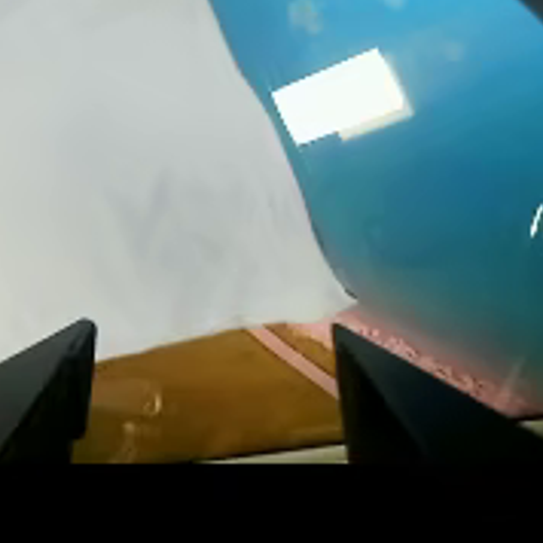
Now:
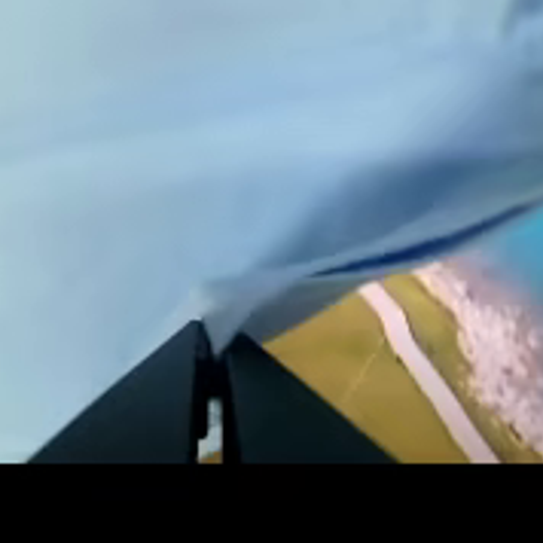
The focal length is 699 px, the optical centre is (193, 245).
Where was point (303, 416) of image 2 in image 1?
on the gripper
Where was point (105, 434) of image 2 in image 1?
on the gripper
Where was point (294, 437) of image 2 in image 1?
on the gripper
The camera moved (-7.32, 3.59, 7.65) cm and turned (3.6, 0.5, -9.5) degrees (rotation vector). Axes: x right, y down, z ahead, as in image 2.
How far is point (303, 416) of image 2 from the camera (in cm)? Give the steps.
Same point in image 1: it moves with the camera, so can't triangulate
Estimated depth ~ 14.3 cm
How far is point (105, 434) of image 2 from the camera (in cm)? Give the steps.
Same point in image 1: it moves with the camera, so can't triangulate
Estimated depth ~ 13.2 cm
